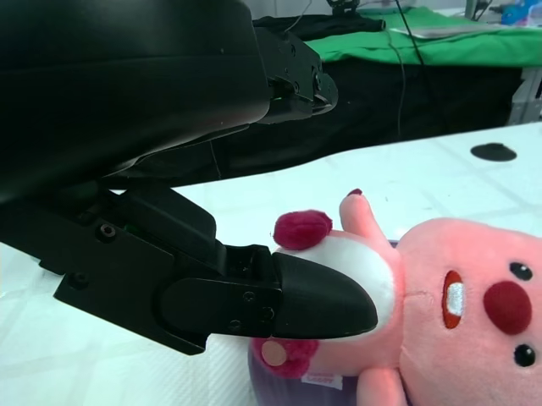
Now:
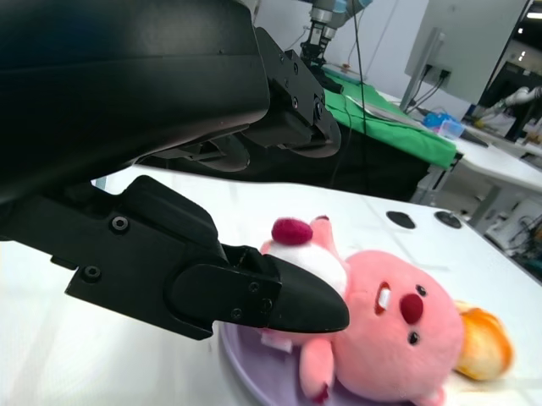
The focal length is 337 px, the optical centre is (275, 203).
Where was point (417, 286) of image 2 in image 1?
[513, 265]
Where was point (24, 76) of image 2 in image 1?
on the gripper
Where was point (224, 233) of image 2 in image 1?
[264, 237]
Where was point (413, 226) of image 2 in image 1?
[513, 155]
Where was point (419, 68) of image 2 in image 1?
out of view
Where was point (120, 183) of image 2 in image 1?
hidden
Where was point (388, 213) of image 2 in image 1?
[473, 150]
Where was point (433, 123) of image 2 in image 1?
[516, 17]
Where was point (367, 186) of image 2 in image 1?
[444, 124]
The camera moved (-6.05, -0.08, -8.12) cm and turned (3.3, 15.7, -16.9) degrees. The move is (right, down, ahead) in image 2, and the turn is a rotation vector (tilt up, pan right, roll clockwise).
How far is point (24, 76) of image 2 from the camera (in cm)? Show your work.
In image 1: it moves with the camera, so can't triangulate
Depth ≈ 5.3 cm
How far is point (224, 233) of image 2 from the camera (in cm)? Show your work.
In image 1: (264, 237)
Lens distortion: small
Corrected for the turn = (264, 237) rotated by (-3.3, -15.7, 16.9) degrees = (156, 240)
Parallax in x = 156 - 224 = -68 px
Pixels from centre = 156 - 275 = -119 px
Depth = (focal length × move right - pixels from centre × move ahead) / parallax = (337 × (-6.05) - (-119) × (-8.12)) / (-68) = (-2038.85 - 966.28) / (-68) = -3005.13 / (-68) = 44.2 cm
